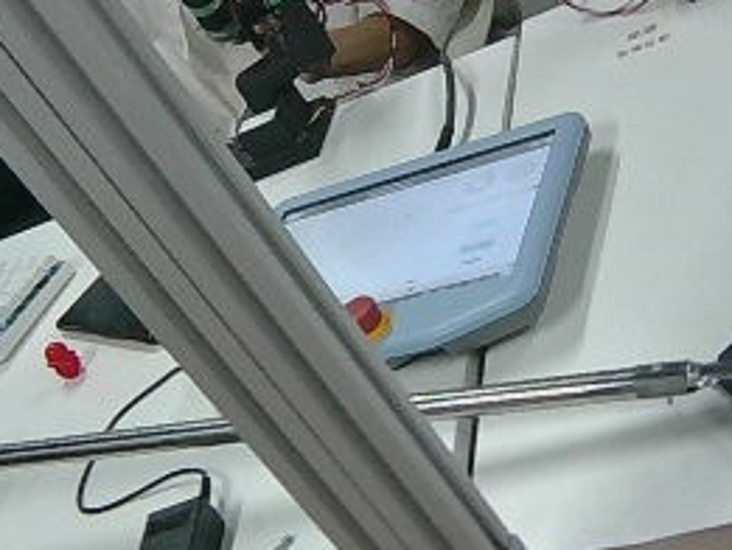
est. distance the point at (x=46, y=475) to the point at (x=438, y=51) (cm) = 60.3
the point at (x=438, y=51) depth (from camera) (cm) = 135.4
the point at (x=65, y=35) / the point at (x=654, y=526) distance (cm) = 42.2
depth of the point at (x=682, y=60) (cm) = 100.6
